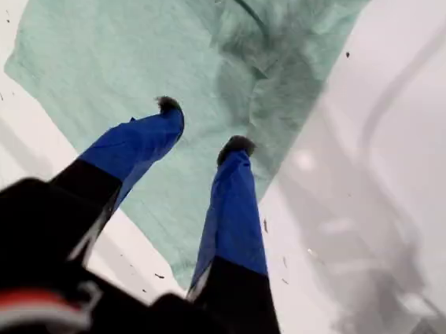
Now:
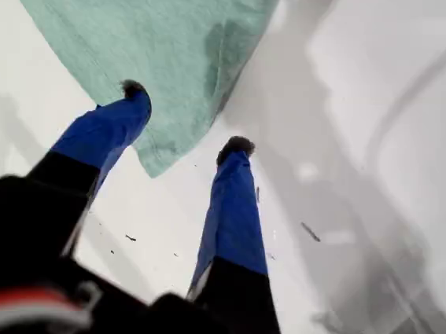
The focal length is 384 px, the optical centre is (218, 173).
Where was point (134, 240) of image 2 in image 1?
[163, 277]
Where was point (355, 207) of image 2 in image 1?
[355, 223]
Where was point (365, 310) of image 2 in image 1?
[379, 319]
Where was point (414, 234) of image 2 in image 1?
[410, 242]
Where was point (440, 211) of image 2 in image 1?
[428, 218]
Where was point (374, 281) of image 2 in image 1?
[382, 290]
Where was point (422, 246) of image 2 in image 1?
[419, 252]
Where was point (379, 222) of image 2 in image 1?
[378, 234]
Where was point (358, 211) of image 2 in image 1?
[358, 226]
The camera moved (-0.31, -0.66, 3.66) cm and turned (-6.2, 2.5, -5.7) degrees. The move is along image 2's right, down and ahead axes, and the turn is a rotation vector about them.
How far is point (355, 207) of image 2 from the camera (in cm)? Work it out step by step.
Match in image 1: (355, 223)
Lens distortion: small
Without the rotation = (355, 223) rotated by (6.2, -2.5, 5.7) degrees = (332, 193)
Parallax in x = 332 - 355 = -23 px
Pixels from centre = 332 - 218 = 114 px
Depth = (focal length * move right - pixels from centre * move ahead) / parallax = (384 * (-0.31) - 114 * 3.66) / (-23) = (-119.04 - 417.24) / (-23) = -536.28 / (-23) = 23.3 cm
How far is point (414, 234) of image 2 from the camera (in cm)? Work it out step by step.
Match in image 1: (410, 242)
Lens distortion: small
Without the rotation = (410, 242) rotated by (6.2, -2.5, 5.7) degrees = (381, 216)
Parallax in x = 381 - 414 = -33 px
Pixels from centre = 381 - 218 = 163 px
Depth = (focal length * move right - pixels from centre * move ahead) / parallax = (384 * (-0.31) - 163 * 3.66) / (-33) = (-119.04 - 596.58) / (-33) = -715.62 / (-33) = 21.7 cm
